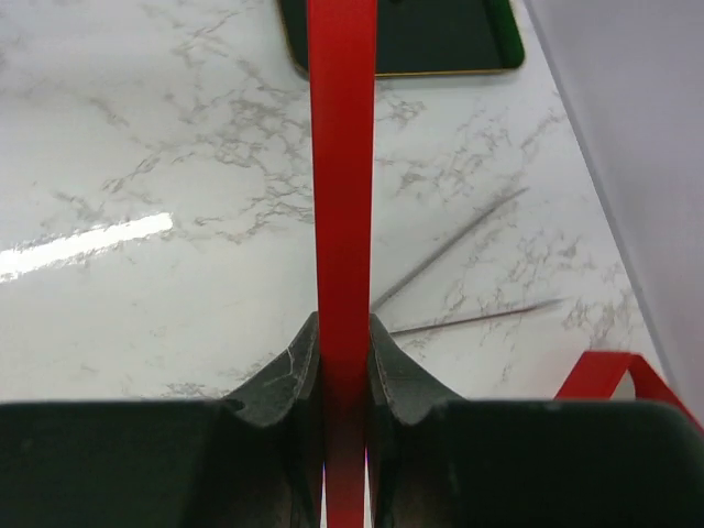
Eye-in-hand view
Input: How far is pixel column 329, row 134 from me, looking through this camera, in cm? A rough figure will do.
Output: 9 cm or so.
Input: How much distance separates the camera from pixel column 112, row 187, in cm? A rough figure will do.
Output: I'd say 38 cm.
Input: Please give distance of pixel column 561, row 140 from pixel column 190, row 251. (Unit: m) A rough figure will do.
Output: Best guess: 0.49 m.
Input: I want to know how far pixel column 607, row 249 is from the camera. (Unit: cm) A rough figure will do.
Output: Somewhere near 57 cm.
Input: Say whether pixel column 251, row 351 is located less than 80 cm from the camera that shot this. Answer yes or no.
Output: yes
